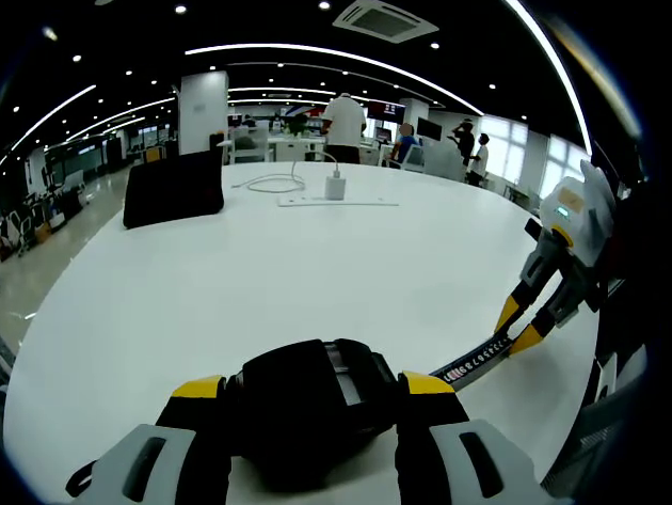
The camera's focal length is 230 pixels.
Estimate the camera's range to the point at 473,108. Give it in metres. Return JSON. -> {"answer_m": 4.336}
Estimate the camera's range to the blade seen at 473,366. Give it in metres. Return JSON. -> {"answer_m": 0.161}
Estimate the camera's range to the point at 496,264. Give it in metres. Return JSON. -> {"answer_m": 0.362}
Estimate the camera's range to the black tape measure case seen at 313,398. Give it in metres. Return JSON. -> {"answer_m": 0.068}
